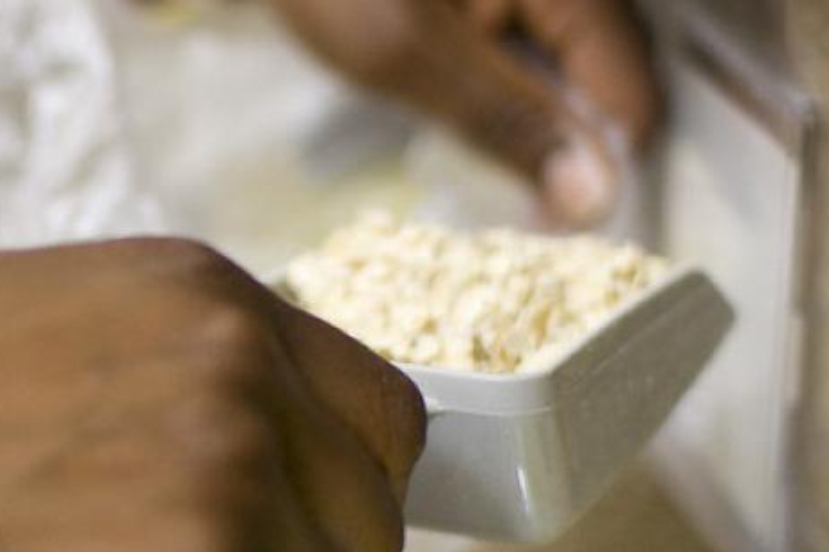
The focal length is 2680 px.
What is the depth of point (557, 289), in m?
0.532
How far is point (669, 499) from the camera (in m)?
0.696
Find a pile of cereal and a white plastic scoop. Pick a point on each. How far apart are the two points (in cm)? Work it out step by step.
Pile of cereal: pixel (466, 291), depth ≈ 52.9 cm
White plastic scoop: pixel (561, 417), depth ≈ 50.5 cm
Gap in the image plane ≈ 2.9 cm
Depth gap = 52.9 - 50.5 = 2.4 cm
Distance = sqrt(gap in the image plane^2 + depth gap^2) = sqrt(2.9^2 + 2.4^2) = 3.8 cm
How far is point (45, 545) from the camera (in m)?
0.427
